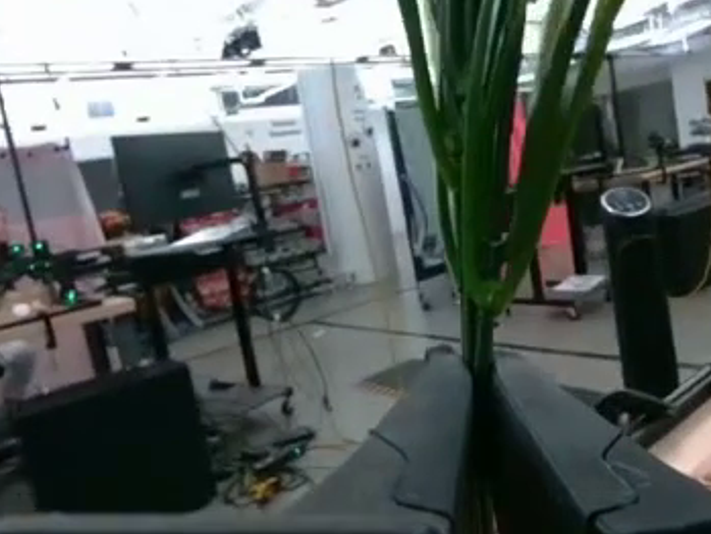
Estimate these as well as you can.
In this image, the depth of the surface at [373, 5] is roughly 567.0 centimetres.
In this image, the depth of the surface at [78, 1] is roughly 492.1 centimetres.
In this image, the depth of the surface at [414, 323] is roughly 495.3 centimetres.
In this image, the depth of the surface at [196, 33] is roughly 544.6 centimetres.
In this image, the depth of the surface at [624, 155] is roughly 469.3 centimetres.
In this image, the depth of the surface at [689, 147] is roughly 468.7 centimetres.
